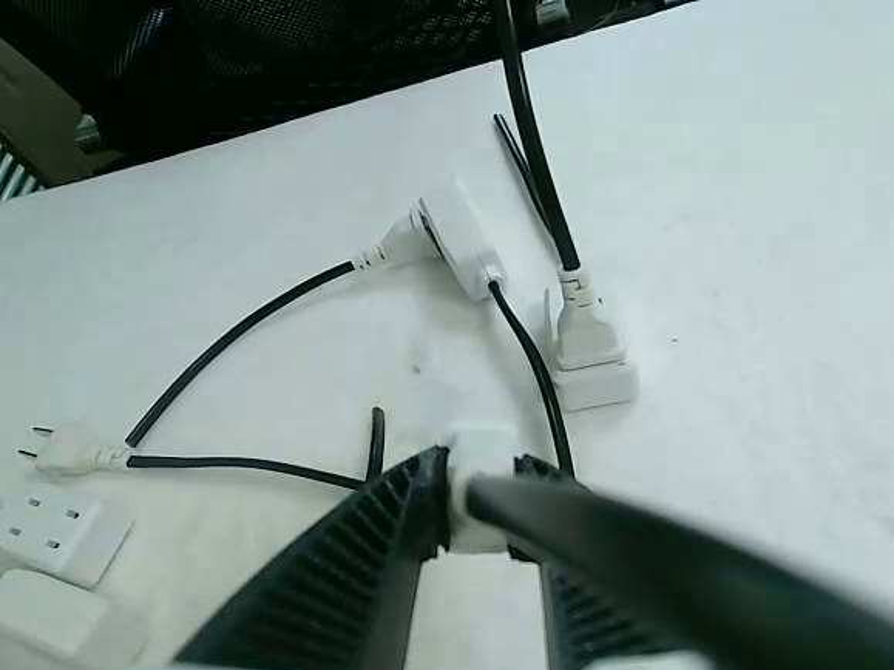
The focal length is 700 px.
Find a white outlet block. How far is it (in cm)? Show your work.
Pixel: (64, 533)
Endpoints: (52, 574), (70, 488)
Size in pixels = sqrt((70 - 52)^2 + (574 - 488)^2) = 88 px
Real size ≈ 3.3 cm
Depth = focal length * real size / size in pixels = 700 * 3.3 / 88 = 26.2 cm
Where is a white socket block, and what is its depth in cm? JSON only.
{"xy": [67, 639], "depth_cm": 24.7}
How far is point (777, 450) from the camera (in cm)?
22.9
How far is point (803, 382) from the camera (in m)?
0.239
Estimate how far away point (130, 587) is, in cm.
26.6
